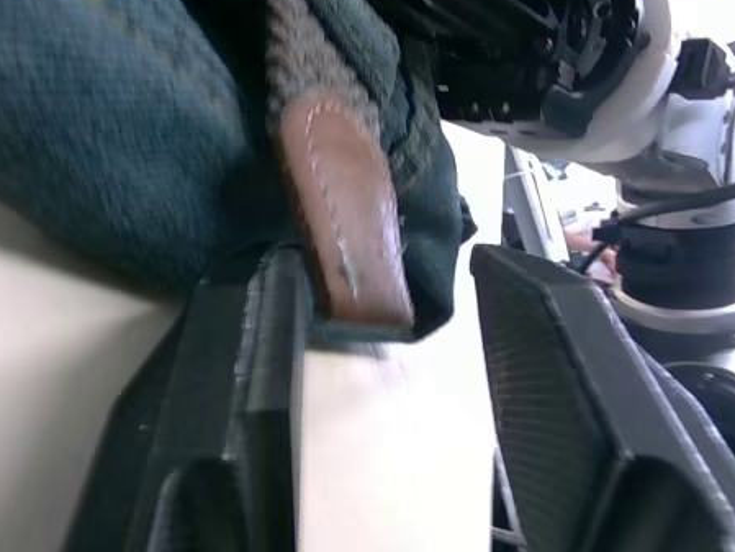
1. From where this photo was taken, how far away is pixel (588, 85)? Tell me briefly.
Pixel (588, 85) has a depth from the camera of 0.179 m.
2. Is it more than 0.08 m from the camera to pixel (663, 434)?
Nope.
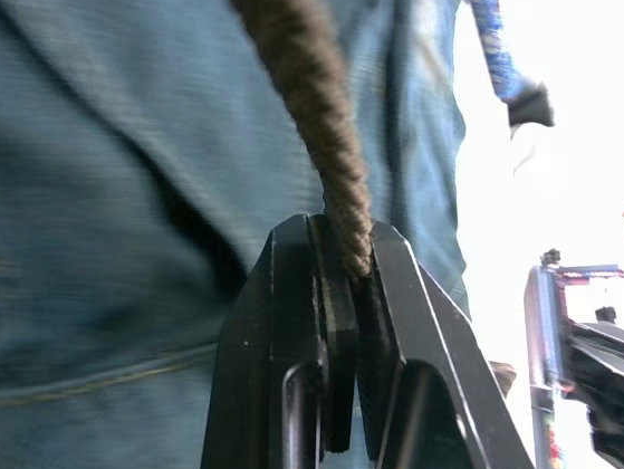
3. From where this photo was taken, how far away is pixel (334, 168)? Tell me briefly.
Pixel (334, 168) has a depth from the camera of 0.060 m.
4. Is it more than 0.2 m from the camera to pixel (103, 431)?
Nope.
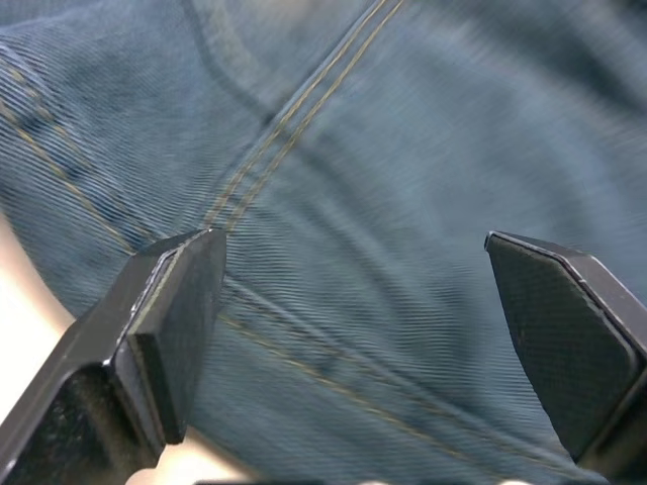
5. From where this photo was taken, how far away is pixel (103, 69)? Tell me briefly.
Pixel (103, 69) has a depth from the camera of 0.105 m.
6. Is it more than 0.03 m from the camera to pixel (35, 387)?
Yep.
